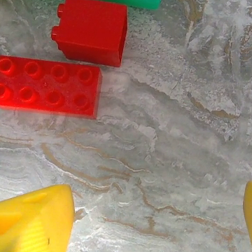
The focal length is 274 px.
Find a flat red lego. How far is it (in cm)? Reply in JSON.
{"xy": [45, 86], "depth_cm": 16.7}
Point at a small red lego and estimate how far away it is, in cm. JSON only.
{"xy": [91, 30], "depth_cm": 16.7}
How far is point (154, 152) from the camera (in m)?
0.184
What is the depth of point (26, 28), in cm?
19.6
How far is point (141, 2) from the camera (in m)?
0.177
